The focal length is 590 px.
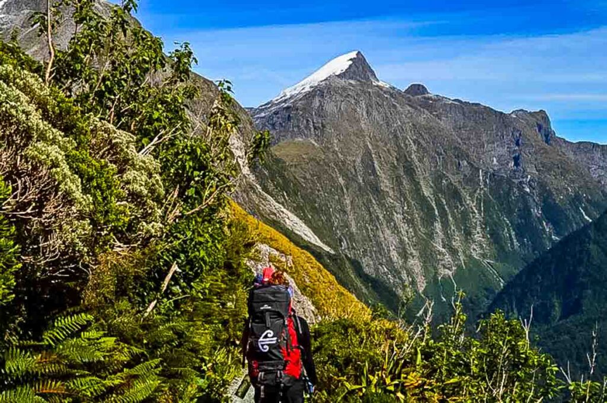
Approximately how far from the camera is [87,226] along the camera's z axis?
776 cm

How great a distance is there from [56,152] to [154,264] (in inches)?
167

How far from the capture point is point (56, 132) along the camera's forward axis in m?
8.01

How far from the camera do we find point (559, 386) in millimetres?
11461

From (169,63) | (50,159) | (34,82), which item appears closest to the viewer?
(50,159)

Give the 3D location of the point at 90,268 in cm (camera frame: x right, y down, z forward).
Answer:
(-317, 100, 874)

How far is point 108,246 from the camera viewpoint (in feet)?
29.0

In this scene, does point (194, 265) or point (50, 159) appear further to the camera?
point (194, 265)

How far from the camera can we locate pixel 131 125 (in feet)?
43.2

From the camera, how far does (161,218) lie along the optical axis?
11.2m

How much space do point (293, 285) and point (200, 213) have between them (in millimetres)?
12479

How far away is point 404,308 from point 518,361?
2.43 m

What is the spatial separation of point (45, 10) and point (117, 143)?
19.2ft

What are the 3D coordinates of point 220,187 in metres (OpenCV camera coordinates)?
(-1.75, -0.29, 12.38)

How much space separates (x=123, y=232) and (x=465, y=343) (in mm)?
6997

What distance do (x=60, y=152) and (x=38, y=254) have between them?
4.67 feet

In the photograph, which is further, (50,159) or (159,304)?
(159,304)

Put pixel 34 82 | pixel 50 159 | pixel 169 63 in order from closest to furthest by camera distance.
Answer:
pixel 50 159
pixel 34 82
pixel 169 63

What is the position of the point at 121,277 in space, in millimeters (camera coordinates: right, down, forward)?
(-3269, 1366, 10500)

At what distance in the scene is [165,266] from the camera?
1204 cm

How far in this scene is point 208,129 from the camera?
1373 centimetres

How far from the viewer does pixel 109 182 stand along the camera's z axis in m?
8.52

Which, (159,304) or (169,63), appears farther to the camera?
(169,63)
